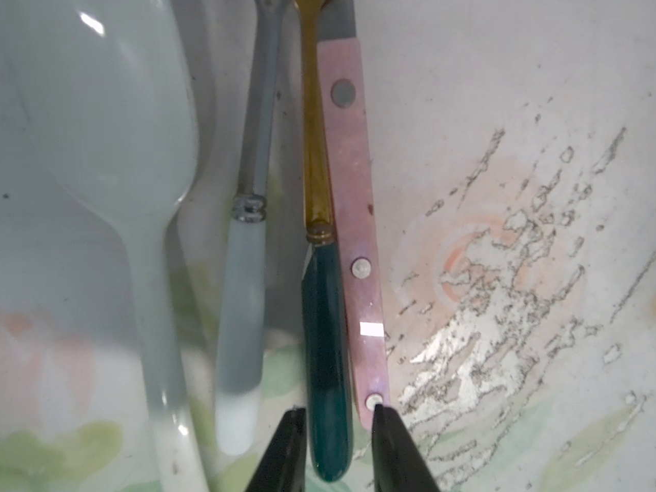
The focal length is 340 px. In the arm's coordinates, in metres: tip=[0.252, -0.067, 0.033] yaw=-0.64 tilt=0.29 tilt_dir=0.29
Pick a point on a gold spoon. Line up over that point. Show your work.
Gold spoon: at (326, 369)
Spot straight below the gripper: (334, 381)
Error right in the picture ~ -0.003 m
Error up in the picture ~ 0.004 m
Picture right, in the arm's axes = (cos(yaw), sin(yaw)) = (cos(-0.64), sin(-0.64)) = (0.802, -0.597)
Picture up, in the arm's axes = (-sin(yaw), cos(yaw)) = (0.597, 0.802)
Move = error right * picture right + error up * picture up = -0.003 * (0.802, -0.597) + 0.004 * (0.597, 0.802) = (0.000, 0.005) m
Target = tip + move = (0.252, -0.067) + (0.000, 0.005) = (0.252, -0.062) m
Length of the move = sqrt(0.000**2 + 0.005**2) = 0.005 m
Lined up before the move (within 0.02 m)? 0.005 < 0.02, so yes
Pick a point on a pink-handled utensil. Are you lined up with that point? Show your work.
Pink-handled utensil: at (353, 208)
Spot straight below the gripper: (334, 381)
Error right in the picture ~ 0.005 m
Error up in the picture ~ 0.050 m
Picture right, in the arm's axes = (cos(yaw), sin(yaw)) = (cos(-0.64), sin(-0.64)) = (0.802, -0.597)
Picture up, in the arm's axes = (-sin(yaw), cos(yaw)) = (0.597, 0.802)
Move = error right * picture right + error up * picture up = 0.005 * (0.802, -0.597) + 0.050 * (0.597, 0.802) = (0.034, 0.037) m
Target = tip + move = (0.252, -0.067) + (0.034, 0.037) = (0.286, -0.030) m
Length of the move = sqrt(0.034**2 + 0.037**2) = 0.050 m
Lined up (within 0.02 m)? 0.050 >= 0.02, so no
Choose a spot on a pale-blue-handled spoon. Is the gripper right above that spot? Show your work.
Pale-blue-handled spoon: at (241, 315)
Spot straight below the gripper: (334, 381)
Error right in the picture ~ -0.027 m
Error up in the picture ~ 0.022 m
Picture right, in the arm's axes = (cos(yaw), sin(yaw)) = (cos(-0.64), sin(-0.64)) = (0.802, -0.597)
Picture up, in the arm's axes = (-sin(yaw), cos(yaw)) = (0.597, 0.802)
Move = error right * picture right + error up * picture up = -0.027 * (0.802, -0.597) + 0.022 * (0.597, 0.802) = (-0.009, 0.034) m
Target = tip + move = (0.252, -0.067) + (-0.009, 0.034) = (0.243, -0.033) m
Length of the move = sqrt((-0.009)**2 + 0.034**2) = 0.035 m
Lined up (within 0.02 m)? 0.035 >= 0.02, so no
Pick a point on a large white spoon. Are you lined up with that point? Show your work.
Large white spoon: at (98, 102)
Spot straight below the gripper: (334, 381)
Error right in the picture ~ -0.055 m
Error up in the picture ~ 0.077 m
Picture right, in the arm's axes = (cos(yaw), sin(yaw)) = (cos(-0.64), sin(-0.64)) = (0.802, -0.597)
Picture up, in the arm's axes = (-sin(yaw), cos(yaw)) = (0.597, 0.802)
Move = error right * picture right + error up * picture up = -0.055 * (0.802, -0.597) + 0.077 * (0.597, 0.802) = (0.002, 0.095) m
Target = tip + move = (0.252, -0.067) + (0.002, 0.095) = (0.254, 0.028) m
Length of the move = sqrt(0.002**2 + 0.095**2) = 0.095 m
Lined up (within 0.02 m)? 0.095 >= 0.02, so no
